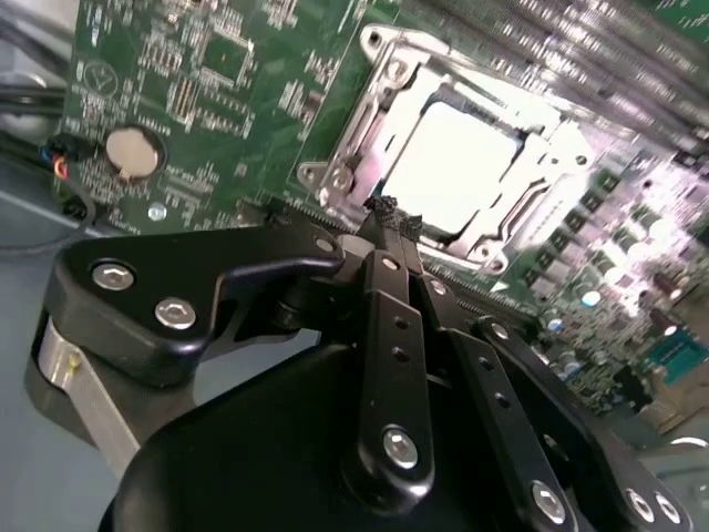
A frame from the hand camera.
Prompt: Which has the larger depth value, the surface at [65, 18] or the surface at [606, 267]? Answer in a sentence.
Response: Of the surface at [65, 18] and the surface at [606, 267], the one sitting further away is the surface at [606, 267].

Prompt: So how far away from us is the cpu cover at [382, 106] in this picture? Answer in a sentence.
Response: The cpu cover at [382, 106] sits 16.2 centimeters from the camera.

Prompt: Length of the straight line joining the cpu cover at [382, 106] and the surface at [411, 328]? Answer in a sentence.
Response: The segment joining the cpu cover at [382, 106] and the surface at [411, 328] has a length of 9.9 centimeters.

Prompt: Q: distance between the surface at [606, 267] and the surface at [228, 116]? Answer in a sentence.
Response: distance from the surface at [606, 267] to the surface at [228, 116] is roughly 17.3 centimeters

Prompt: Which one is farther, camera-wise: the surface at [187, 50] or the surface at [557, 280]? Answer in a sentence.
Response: In terms of distance to the camera, between the surface at [187, 50] and the surface at [557, 280] the larger belongs to the surface at [557, 280].

